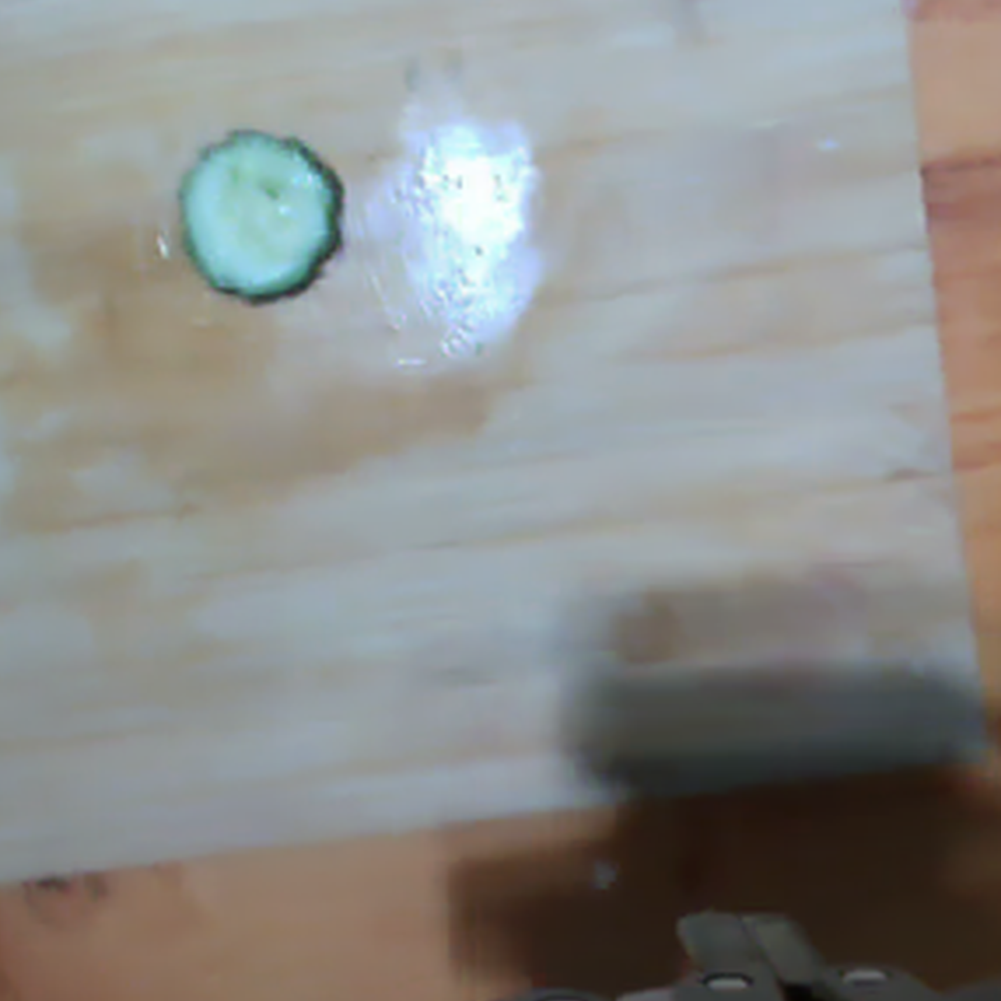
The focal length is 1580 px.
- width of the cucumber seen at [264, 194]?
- 0.039 metres.
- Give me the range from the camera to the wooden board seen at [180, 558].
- 0.414 metres.
